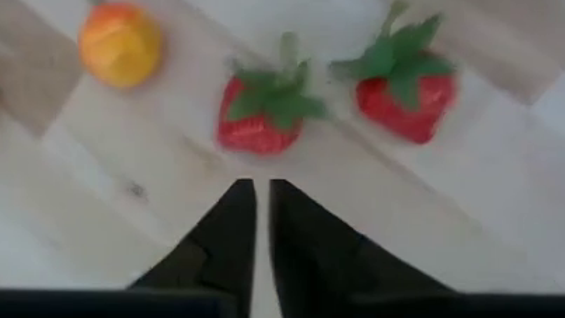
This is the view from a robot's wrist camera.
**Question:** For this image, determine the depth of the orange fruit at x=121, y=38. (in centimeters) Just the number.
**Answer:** 16.7

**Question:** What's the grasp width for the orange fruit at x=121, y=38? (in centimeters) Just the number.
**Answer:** 3.0

